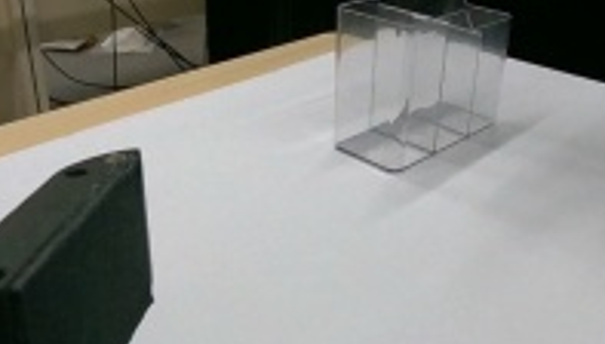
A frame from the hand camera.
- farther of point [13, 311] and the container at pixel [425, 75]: The container at pixel [425, 75].
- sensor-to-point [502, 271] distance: 34.7 centimeters.
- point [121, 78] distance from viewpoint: 209.2 centimeters.
